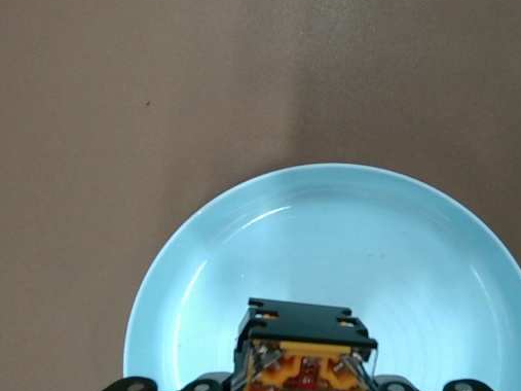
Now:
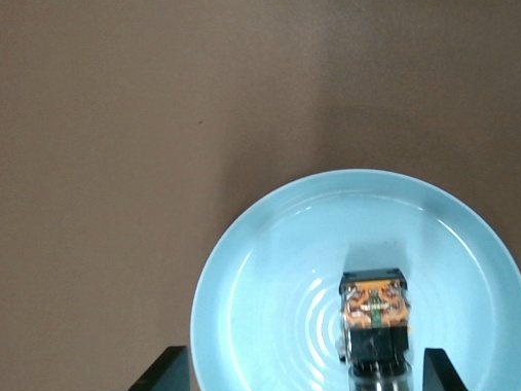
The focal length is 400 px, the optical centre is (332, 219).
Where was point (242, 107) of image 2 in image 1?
[199, 85]
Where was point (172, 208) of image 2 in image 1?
[110, 206]
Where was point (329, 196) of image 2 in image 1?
[302, 196]
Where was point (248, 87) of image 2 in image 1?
[207, 61]
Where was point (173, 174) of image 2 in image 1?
[112, 165]
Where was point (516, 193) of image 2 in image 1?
out of view
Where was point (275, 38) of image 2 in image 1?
[242, 2]
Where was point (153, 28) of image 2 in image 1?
out of view
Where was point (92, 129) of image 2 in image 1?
[12, 105]
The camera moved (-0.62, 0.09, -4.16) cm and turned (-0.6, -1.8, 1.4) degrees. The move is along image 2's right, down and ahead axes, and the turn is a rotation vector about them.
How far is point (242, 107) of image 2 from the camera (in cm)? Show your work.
Same point in image 1: (199, 85)
Lens distortion: small
With the camera's turn undone = (199, 85) rotated by (0.6, 1.8, -1.4) degrees = (209, 85)
Disparity in x = 209 − 242 = -33 px
Pixels from centre = 209 − 332 = -123 px
Depth = (focal length × move right − pixels from centre × move ahead) / disparity = (400 × (-0.62) − (-123) × (-4.16)) / (-33) = (-248 − 511.68) / (-33) = -759.68 / (-33) = 23.0 cm
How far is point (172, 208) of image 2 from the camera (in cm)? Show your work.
Same point in image 1: (110, 206)
Lens distortion: small
With the camera's turn undone = (110, 206) rotated by (0.6, 1.8, -1.4) degrees = (126, 207)
Disparity in x = 126 − 172 = -46 px
Pixels from centre = 126 − 332 = -206 px
Depth = (focal length × move right − pixels from centre × move ahead) / disparity = (400 × (-0.62) − (-206) × (-4.16)) / (-46) = (-248 − 856.96) / (-46) = -1104.96 / (-46) = 24.0 cm
